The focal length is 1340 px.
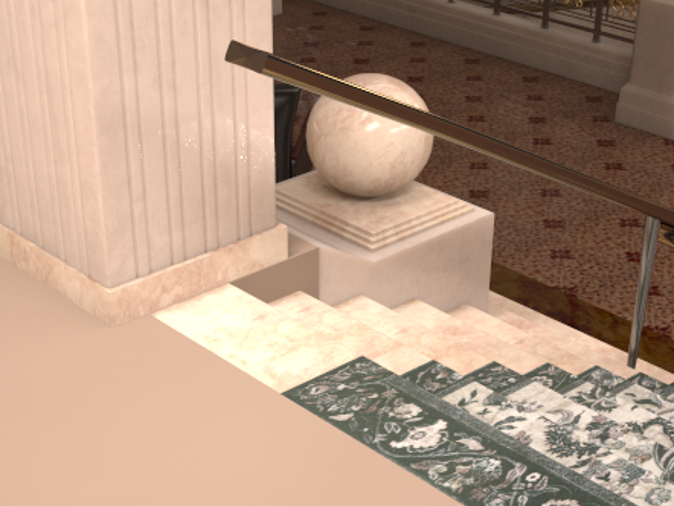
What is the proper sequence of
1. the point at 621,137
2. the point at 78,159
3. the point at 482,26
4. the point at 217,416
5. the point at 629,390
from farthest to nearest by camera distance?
the point at 482,26 > the point at 621,137 > the point at 629,390 > the point at 78,159 > the point at 217,416

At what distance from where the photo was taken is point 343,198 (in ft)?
17.9

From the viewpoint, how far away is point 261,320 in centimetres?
432

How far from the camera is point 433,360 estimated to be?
437 centimetres

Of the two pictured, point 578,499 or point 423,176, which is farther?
point 423,176

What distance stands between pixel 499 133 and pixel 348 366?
467cm

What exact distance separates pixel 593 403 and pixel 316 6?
6950 mm

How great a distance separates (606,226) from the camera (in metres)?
7.27

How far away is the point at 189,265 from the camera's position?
441 centimetres

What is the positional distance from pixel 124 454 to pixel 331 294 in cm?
149

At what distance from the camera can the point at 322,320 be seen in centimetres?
461

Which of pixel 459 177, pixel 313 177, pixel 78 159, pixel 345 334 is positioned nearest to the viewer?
pixel 78 159

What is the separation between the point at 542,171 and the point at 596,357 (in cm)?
124

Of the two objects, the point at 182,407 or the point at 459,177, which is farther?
the point at 459,177

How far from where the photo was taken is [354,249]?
514 cm

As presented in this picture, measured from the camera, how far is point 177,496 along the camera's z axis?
346 cm

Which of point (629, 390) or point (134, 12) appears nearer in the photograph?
point (134, 12)

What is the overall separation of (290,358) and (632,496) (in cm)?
109

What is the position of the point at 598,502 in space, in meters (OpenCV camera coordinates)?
(0.67, 0.64, 3.45)

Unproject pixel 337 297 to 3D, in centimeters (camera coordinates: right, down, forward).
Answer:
(0, 17, 497)

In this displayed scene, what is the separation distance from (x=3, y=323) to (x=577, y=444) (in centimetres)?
184

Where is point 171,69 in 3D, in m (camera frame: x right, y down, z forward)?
(-0.50, -0.55, 4.13)

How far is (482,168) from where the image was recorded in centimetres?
800
